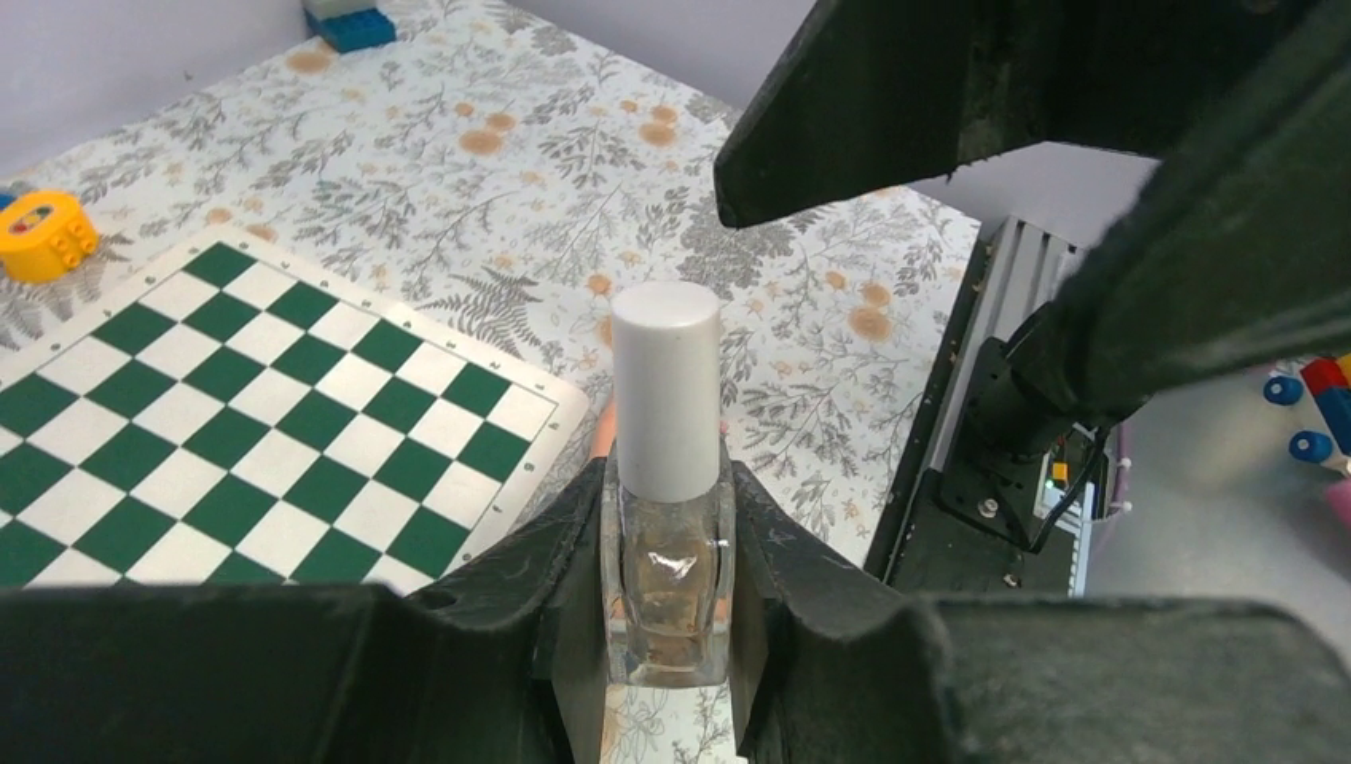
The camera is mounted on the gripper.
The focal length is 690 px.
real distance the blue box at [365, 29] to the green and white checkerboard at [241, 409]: 46.8 cm
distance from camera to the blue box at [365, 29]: 70.4 cm
